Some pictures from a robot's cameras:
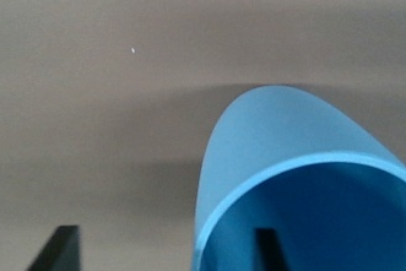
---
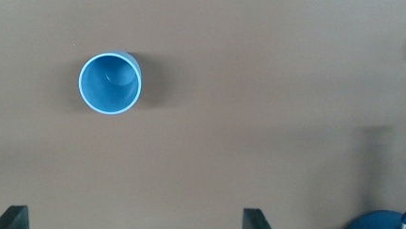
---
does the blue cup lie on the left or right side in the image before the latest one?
right
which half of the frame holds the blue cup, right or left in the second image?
left
